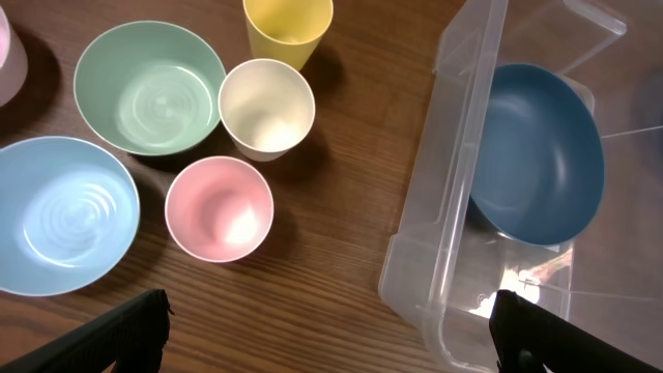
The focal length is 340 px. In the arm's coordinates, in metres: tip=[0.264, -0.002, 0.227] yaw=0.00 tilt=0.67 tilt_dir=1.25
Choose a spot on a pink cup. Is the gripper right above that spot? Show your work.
Pink cup: pixel (220, 202)
Spot straight below the gripper: (270, 262)
Error right in the image ~ -0.050 m
Error up in the image ~ 0.056 m
Image right, in the arm's axes = (cos(yaw), sin(yaw)) = (cos(0.00), sin(0.00)) = (1.000, 0.000)
Image up, in the arm's axes = (-sin(yaw), cos(yaw)) = (0.000, 1.000)
Move = error right * image right + error up * image up = -0.050 * (1.000, 0.000) + 0.056 * (0.000, 1.000) = (-0.050, 0.056) m
New position = tip + move = (0.264, -0.002) + (-0.050, 0.056) = (0.214, 0.054) m
Length of the move = sqrt((-0.050)**2 + 0.056**2) = 0.075 m
Lined up (within 0.02 m)? 0.075 >= 0.02, so no
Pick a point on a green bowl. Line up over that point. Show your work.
Green bowl: pixel (150, 73)
Spot straight below the gripper: (270, 262)
Error right in the image ~ -0.123 m
Error up in the image ~ 0.180 m
Image right, in the arm's axes = (cos(yaw), sin(yaw)) = (cos(0.00), sin(0.00)) = (1.000, 0.000)
Image up, in the arm's axes = (-sin(yaw), cos(yaw)) = (0.000, 1.000)
Move = error right * image right + error up * image up = -0.123 * (1.000, 0.000) + 0.180 * (0.000, 1.000) = (-0.123, 0.180) m
New position = tip + move = (0.264, -0.002) + (-0.123, 0.180) = (0.141, 0.178) m
Length of the move = sqrt((-0.123)**2 + 0.180**2) = 0.218 m
Lined up before the move (within 0.02 m)? 0.218 >= 0.02, so no
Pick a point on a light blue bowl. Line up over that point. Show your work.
Light blue bowl: pixel (69, 211)
Spot straight below the gripper: (270, 262)
Error right in the image ~ -0.175 m
Error up in the image ~ 0.043 m
Image right, in the arm's axes = (cos(yaw), sin(yaw)) = (cos(0.00), sin(0.00)) = (1.000, 0.000)
Image up, in the arm's axes = (-sin(yaw), cos(yaw)) = (0.000, 1.000)
Move = error right * image right + error up * image up = -0.175 * (1.000, 0.000) + 0.043 * (0.000, 1.000) = (-0.175, 0.043) m
New position = tip + move = (0.264, -0.002) + (-0.175, 0.043) = (0.089, 0.041) m
Length of the move = sqrt((-0.175)**2 + 0.043**2) = 0.180 m
Lined up before the move (within 0.02 m)? 0.180 >= 0.02, so no
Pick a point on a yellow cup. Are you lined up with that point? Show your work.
Yellow cup: pixel (288, 24)
Spot straight below the gripper: (270, 262)
Error right in the image ~ 0.007 m
Error up in the image ~ 0.245 m
Image right, in the arm's axes = (cos(yaw), sin(yaw)) = (cos(0.00), sin(0.00)) = (1.000, 0.000)
Image up, in the arm's axes = (-sin(yaw), cos(yaw)) = (0.000, 1.000)
Move = error right * image right + error up * image up = 0.007 * (1.000, 0.000) + 0.245 * (0.000, 1.000) = (0.007, 0.245) m
New position = tip + move = (0.264, -0.002) + (0.007, 0.245) = (0.271, 0.243) m
Length of the move = sqrt(0.007**2 + 0.245**2) = 0.245 m
Lined up (within 0.02 m)? 0.245 >= 0.02, so no
